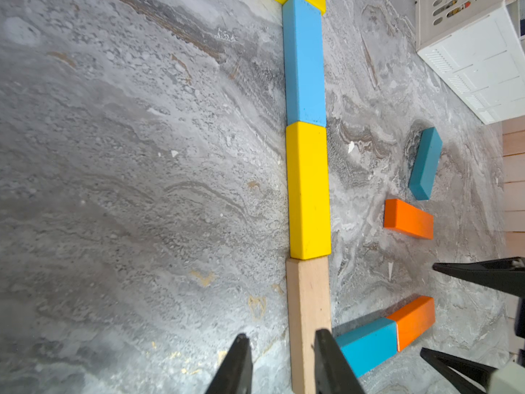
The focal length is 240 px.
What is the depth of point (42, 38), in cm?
10.1
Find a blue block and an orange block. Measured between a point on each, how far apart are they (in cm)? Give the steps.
Blue block: pixel (305, 79), depth ≈ 17.2 cm
Orange block: pixel (413, 318), depth ≈ 25.8 cm
Difference across the image ≈ 23.3 cm
Depth difference = 25.8 - 17.2 = 8.6 cm
Distance = √(difference across the image² + depth difference²) = √(23.3² + 8.6²) = 24.8 cm
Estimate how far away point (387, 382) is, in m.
0.244
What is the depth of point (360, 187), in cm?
23.1
